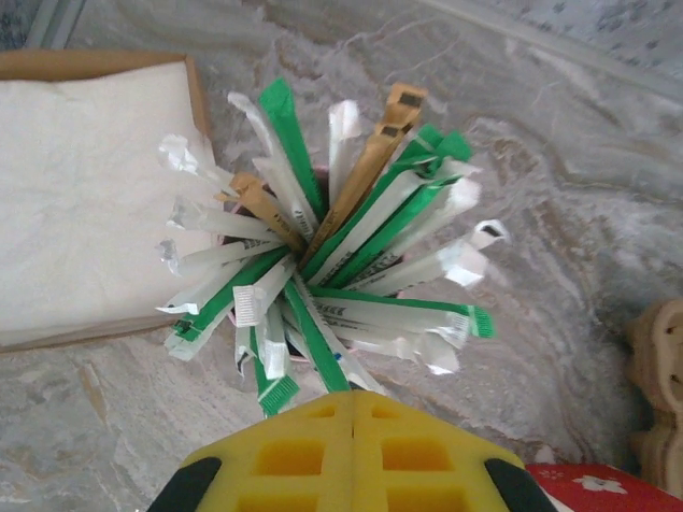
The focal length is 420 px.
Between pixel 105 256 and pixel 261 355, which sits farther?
pixel 105 256

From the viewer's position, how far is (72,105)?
33.2cm

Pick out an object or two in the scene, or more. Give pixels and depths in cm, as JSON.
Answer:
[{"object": "green sachet", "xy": [315, 344], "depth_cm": 16.9}]

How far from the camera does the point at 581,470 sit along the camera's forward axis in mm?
379

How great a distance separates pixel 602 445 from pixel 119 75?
554mm

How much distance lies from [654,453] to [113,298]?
0.472 metres

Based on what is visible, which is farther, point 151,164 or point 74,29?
point 74,29

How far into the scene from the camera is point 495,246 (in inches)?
16.30

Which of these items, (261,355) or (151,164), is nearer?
(261,355)

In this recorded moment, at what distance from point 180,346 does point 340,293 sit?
11.1cm

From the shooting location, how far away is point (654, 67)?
0.479m

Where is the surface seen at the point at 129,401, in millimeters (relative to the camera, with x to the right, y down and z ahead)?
(-174, 120, 345)

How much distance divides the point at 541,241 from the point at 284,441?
0.415 metres

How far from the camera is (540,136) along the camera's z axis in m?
0.438

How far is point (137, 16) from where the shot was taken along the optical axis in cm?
38.4

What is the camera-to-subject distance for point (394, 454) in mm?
70

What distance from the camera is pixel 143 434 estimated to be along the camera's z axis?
13.55 inches

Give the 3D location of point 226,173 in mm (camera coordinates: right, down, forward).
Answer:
(-52, -37, 192)
